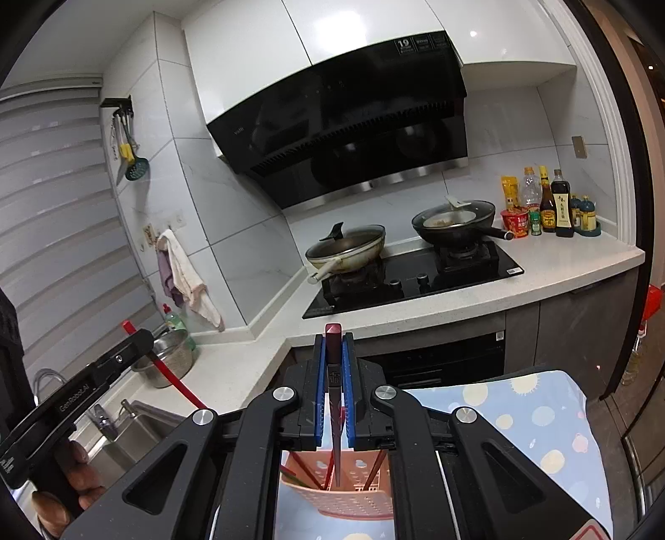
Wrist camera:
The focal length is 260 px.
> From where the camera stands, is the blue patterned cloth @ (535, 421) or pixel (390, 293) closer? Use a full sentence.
Of pixel (390, 293) and the blue patterned cloth @ (535, 421), the one nearer the lens is the blue patterned cloth @ (535, 421).
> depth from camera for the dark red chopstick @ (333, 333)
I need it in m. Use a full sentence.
In camera coordinates, the dark red chopstick @ (333, 333) has a depth of 0.110 m.
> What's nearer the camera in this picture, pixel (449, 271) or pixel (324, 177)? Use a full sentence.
From the camera's viewpoint, the closer of pixel (449, 271) and pixel (324, 177) is pixel (449, 271).
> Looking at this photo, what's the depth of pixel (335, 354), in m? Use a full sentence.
The distance between the lens and pixel (335, 354) is 0.109 m.
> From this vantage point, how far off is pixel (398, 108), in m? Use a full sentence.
Relative to the camera, pixel (398, 108) sits at a depth of 0.701 m.
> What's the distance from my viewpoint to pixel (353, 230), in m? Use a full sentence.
Seen from the camera, pixel (353, 230) lies at a depth of 1.004 m.
